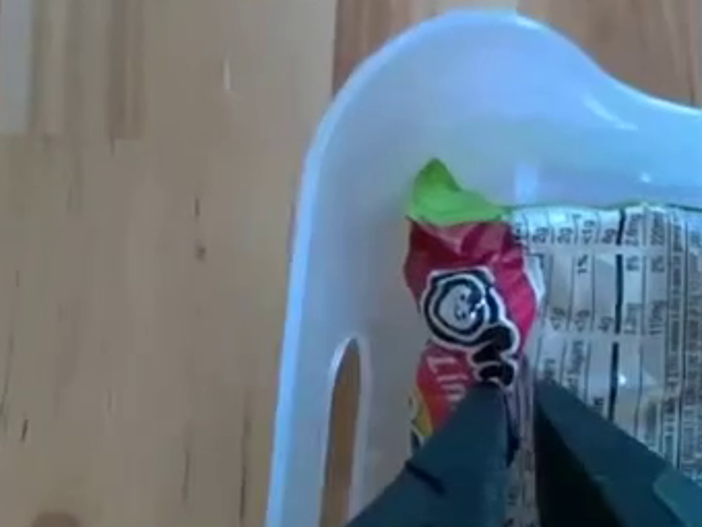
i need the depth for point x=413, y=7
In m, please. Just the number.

0.164

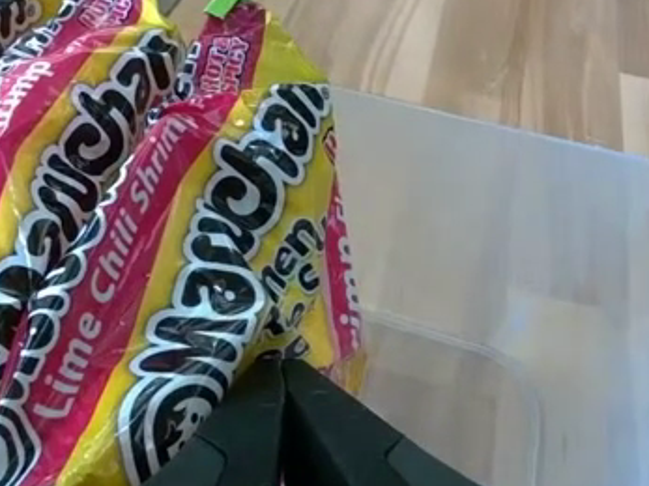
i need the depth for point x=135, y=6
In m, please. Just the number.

0.124

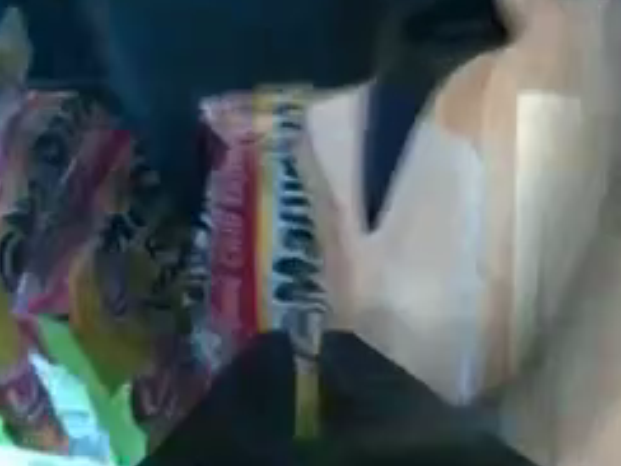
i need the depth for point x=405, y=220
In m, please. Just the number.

0.374

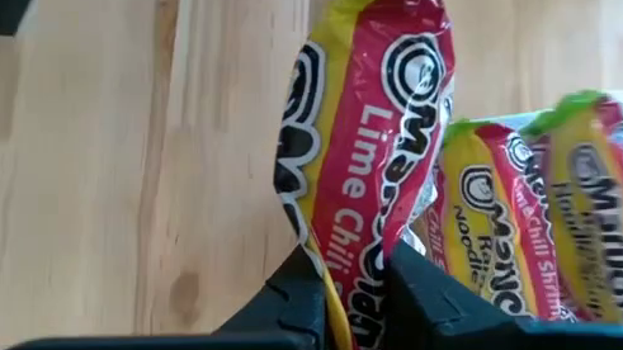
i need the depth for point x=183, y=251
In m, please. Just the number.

0.258

